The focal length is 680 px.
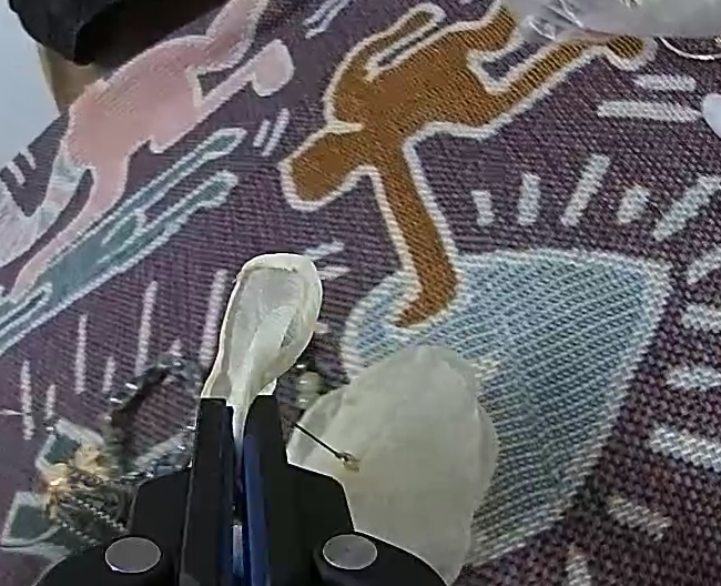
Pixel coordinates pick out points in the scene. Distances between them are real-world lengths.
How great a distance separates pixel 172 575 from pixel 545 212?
0.186 m

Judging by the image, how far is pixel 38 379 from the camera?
33.4cm

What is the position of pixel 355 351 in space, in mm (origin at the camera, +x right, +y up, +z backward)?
(-2, -20, -241)

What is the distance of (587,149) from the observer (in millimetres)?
237

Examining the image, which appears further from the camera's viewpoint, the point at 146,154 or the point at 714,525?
the point at 146,154

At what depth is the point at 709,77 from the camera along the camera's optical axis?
222mm

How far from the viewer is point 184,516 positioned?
93 mm

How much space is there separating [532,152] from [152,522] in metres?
0.204

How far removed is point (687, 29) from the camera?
192 millimetres

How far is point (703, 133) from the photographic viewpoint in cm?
21.2

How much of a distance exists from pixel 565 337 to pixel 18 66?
70.04 inches

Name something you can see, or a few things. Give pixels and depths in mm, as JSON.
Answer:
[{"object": "pale shell earring", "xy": [274, 314], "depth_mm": 134}]

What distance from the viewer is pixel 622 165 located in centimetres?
22.5

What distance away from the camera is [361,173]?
294mm

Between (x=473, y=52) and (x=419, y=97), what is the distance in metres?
0.033

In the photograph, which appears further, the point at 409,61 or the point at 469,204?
the point at 409,61

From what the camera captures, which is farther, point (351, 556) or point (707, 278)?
point (707, 278)

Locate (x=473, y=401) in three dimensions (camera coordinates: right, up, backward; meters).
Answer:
(0.028, -0.026, -0.165)
